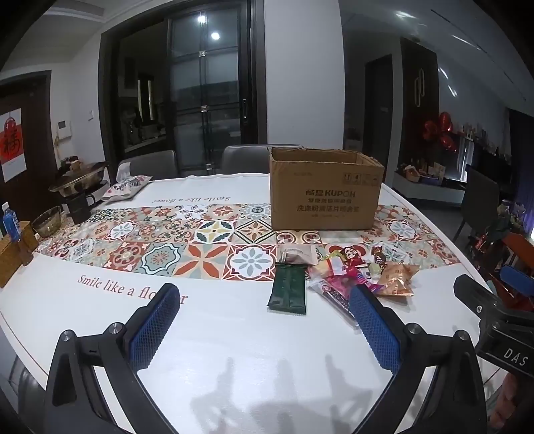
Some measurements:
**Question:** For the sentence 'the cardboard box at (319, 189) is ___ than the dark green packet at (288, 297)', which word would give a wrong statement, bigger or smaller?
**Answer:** smaller

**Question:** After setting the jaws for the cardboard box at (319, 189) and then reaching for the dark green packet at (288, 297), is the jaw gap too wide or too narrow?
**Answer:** too wide

